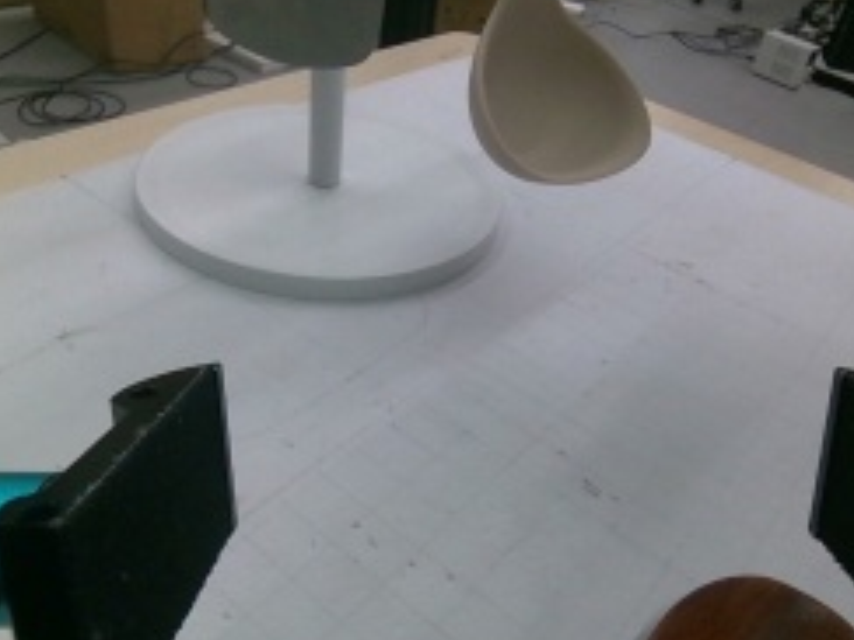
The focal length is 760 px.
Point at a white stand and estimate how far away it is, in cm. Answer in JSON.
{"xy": [372, 229], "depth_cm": 41.1}
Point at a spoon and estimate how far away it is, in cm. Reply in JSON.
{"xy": [558, 113], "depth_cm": 30.8}
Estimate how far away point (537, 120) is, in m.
0.305
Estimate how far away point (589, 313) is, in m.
0.400
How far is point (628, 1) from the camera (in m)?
3.373
